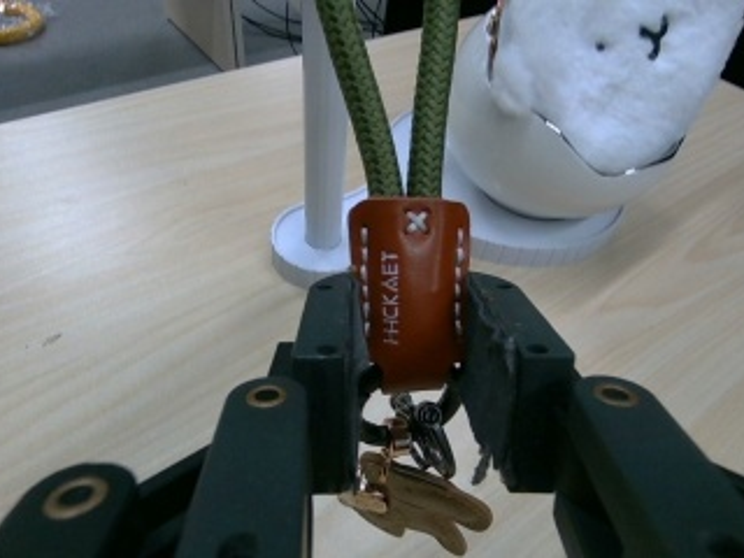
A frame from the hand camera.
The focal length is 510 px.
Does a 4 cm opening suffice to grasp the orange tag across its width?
yes

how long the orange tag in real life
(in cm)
~3.4 cm

